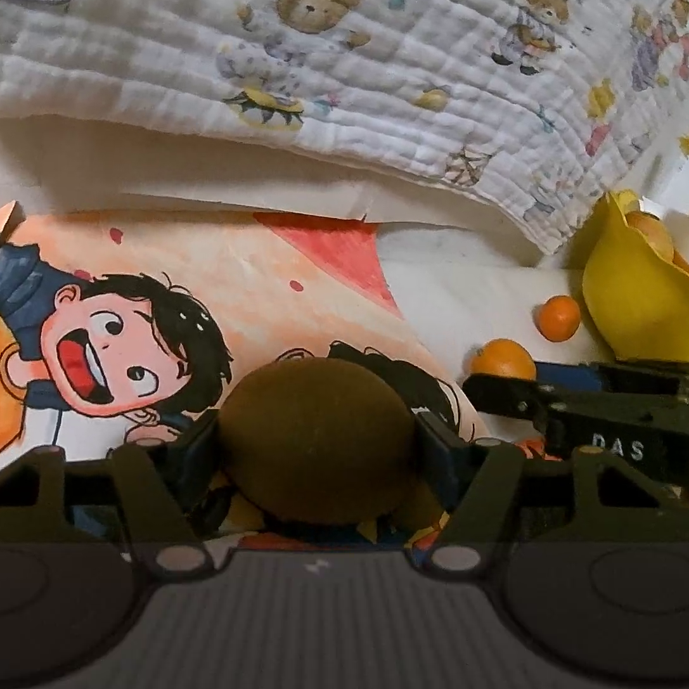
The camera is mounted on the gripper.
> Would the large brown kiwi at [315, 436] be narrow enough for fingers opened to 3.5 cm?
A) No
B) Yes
A
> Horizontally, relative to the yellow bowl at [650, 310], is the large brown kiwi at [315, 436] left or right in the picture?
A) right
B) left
B
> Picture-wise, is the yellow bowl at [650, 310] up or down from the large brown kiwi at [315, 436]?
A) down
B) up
B
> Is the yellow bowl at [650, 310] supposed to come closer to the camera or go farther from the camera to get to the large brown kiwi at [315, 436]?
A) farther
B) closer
B
